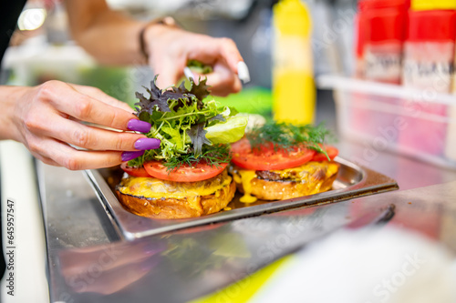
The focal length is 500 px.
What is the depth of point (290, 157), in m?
0.484
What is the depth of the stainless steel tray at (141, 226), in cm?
43.9
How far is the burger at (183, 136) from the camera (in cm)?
43.3
